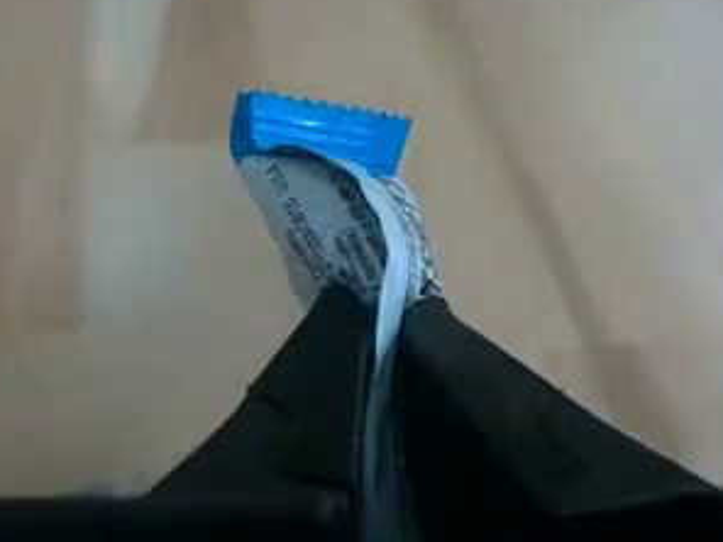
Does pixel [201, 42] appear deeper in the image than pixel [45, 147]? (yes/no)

yes

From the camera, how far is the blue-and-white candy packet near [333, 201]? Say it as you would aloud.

one hundred ten millimetres

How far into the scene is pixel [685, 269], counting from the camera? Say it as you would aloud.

one hundred eighty-two millimetres

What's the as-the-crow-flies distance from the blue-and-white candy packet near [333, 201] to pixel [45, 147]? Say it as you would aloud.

ninety-eight millimetres

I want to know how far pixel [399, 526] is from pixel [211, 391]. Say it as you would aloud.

sixty-five millimetres

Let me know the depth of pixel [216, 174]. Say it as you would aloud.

one hundred eighty millimetres

